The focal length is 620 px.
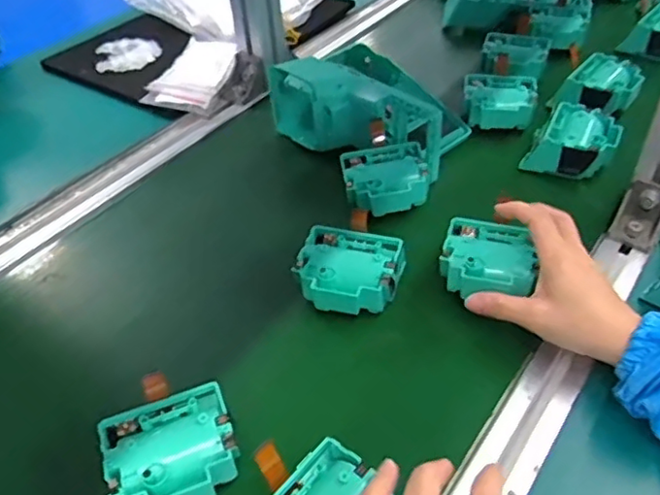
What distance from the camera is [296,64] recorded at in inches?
24.18

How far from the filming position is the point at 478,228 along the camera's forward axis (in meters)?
0.485

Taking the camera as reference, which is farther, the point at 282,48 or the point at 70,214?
the point at 282,48

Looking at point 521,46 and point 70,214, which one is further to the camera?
point 521,46

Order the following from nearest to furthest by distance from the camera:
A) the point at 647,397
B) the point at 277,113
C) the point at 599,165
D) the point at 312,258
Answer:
the point at 647,397 → the point at 312,258 → the point at 599,165 → the point at 277,113

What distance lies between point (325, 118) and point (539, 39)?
30.3 centimetres

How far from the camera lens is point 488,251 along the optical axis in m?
0.459

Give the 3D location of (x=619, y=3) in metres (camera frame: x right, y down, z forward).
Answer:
(0.409, -0.343, 0.867)

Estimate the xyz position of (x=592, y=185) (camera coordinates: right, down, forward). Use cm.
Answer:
(24.9, -5.8, 57.7)

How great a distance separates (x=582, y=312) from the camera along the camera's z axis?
0.395 meters

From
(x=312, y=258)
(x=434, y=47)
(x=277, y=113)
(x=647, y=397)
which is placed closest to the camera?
(x=647, y=397)

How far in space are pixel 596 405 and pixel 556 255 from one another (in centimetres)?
10.3

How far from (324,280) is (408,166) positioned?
153mm

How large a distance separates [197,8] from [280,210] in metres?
0.338

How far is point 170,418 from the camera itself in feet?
1.226

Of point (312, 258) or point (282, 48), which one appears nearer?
point (312, 258)

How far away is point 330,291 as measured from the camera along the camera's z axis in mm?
447

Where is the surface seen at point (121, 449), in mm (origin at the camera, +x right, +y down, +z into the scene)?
(-120, 117, 356)

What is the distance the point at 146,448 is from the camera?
0.358 metres

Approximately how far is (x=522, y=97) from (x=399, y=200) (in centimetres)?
20.5

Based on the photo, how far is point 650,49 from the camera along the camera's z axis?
74.7 centimetres

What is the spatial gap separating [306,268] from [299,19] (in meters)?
0.507

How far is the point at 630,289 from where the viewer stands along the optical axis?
1.564 ft
